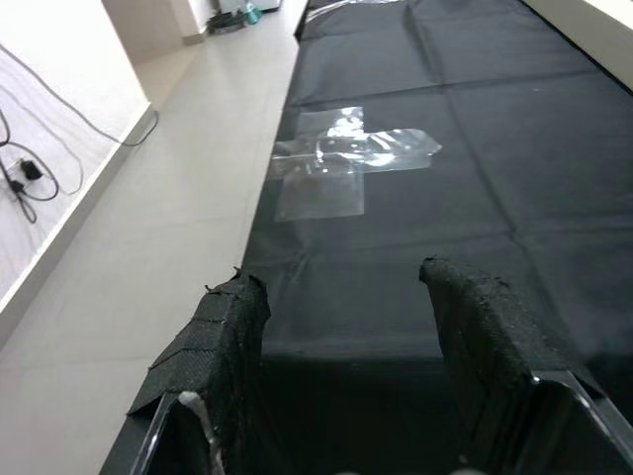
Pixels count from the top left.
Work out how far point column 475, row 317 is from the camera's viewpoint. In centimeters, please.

7 cm.

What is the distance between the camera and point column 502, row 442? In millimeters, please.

65 mm.

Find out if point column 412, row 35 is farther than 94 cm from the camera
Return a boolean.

False

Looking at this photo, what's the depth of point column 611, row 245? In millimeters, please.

199 mm.

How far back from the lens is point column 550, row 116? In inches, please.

12 in.

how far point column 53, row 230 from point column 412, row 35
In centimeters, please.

144 cm.

